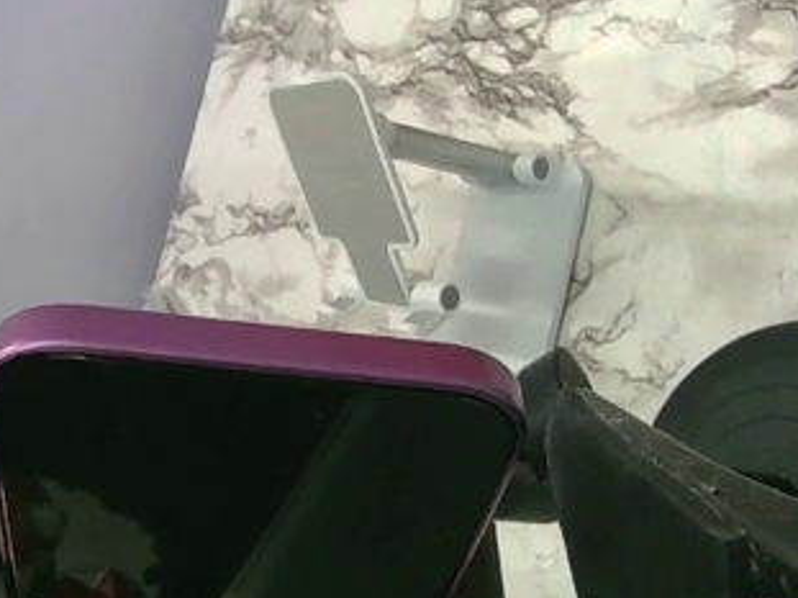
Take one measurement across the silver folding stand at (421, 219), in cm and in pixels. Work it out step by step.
Actual size ≈ 10.9 cm
Edge pixels: (305, 192), (574, 256)
Apparent size = √((574 - 305)² + (256 - 192)²) = 277 px
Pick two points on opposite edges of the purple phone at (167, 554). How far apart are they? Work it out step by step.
Actual size ≈ 7.0 cm
Edge pixels: (1, 537), (455, 584)
Apparent size = √((455 - 1)² + (584 - 537)²) = 456 px
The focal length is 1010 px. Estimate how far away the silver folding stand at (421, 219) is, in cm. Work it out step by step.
Depth = focal length · actual size / apparent size = 1010 · 10.9 / 277 = 39.7 cm
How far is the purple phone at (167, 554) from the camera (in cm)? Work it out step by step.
Depth = focal length · actual size / apparent size = 1010 · 7.0 / 456 = 15.5 cm
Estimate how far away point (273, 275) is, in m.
0.59
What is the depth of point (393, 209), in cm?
35.6
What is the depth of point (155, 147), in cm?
77.0
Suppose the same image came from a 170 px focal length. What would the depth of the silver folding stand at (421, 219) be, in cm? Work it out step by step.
Depth = focal length · actual size / apparent size = 170 · 10.9 / 277 = 6.7 cm
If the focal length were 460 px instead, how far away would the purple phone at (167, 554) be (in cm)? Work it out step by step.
Depth = focal length · actual size / apparent size = 460 · 7.0 / 456 = 7.1 cm
